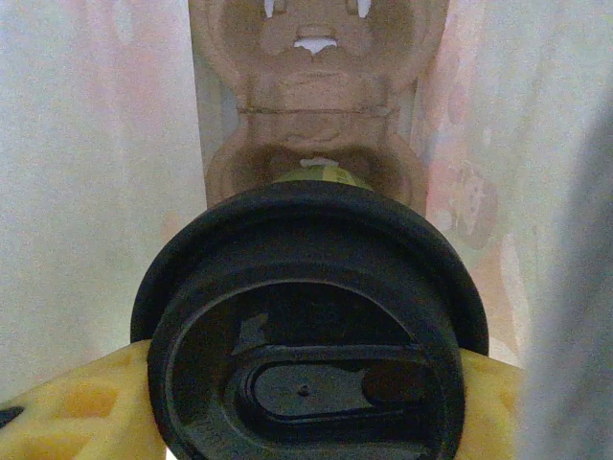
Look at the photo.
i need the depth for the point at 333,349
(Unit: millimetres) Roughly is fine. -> 75 millimetres
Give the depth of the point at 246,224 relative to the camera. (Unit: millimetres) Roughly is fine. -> 80 millimetres
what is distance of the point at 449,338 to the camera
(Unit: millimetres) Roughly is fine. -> 73 millimetres
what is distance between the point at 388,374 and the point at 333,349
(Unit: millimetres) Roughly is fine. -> 13 millimetres
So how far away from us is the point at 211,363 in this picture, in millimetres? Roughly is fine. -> 77 millimetres
